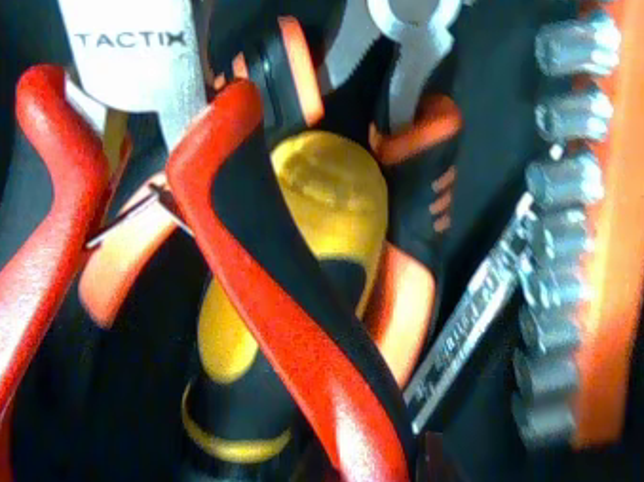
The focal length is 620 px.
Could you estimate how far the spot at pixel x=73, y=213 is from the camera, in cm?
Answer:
8 centimetres.
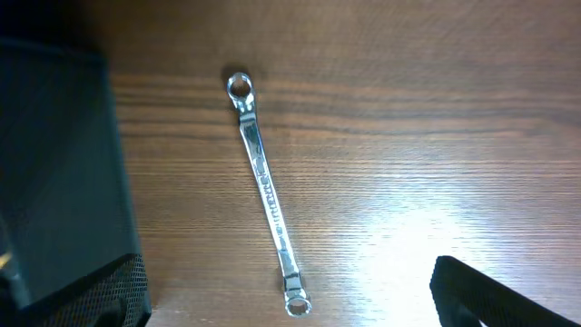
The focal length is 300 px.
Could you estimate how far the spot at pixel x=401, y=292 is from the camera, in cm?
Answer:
21 centimetres.
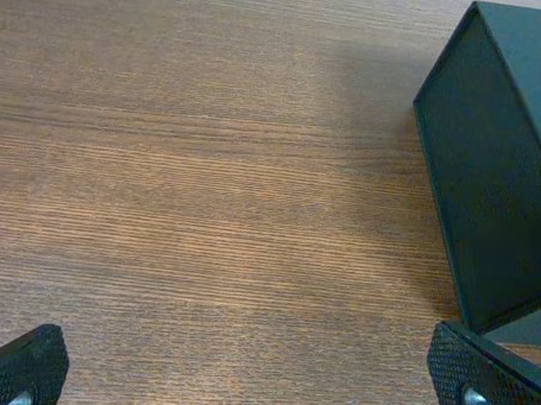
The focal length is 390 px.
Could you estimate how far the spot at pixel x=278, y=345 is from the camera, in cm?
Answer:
19 centimetres.
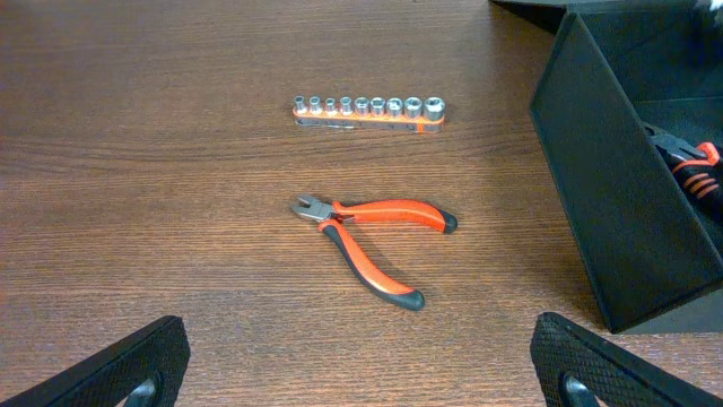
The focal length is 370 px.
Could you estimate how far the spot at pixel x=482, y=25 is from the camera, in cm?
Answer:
37 centimetres.
